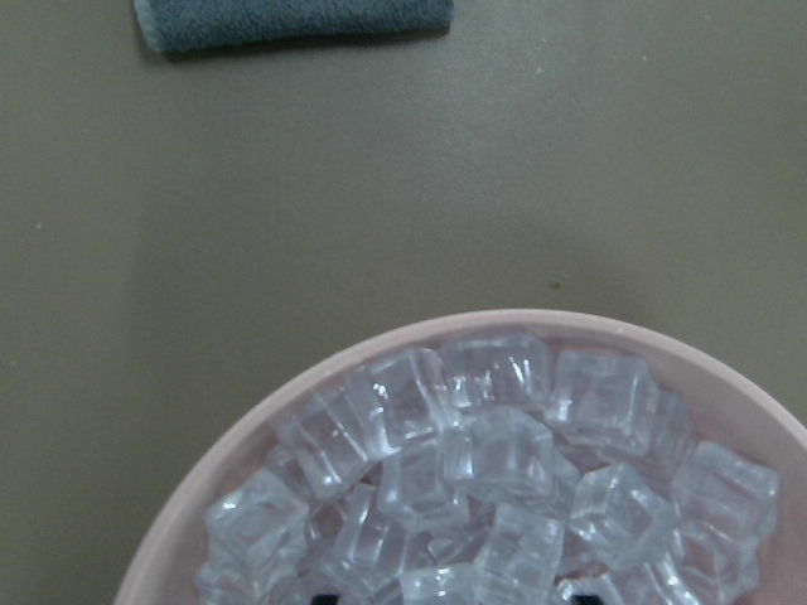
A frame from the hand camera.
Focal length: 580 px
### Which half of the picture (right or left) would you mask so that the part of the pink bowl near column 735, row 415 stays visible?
left

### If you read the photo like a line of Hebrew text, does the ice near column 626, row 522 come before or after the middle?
before

